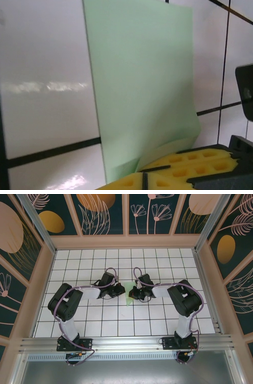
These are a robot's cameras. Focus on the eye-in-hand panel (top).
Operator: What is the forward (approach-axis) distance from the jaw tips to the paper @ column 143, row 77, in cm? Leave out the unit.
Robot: 5.5
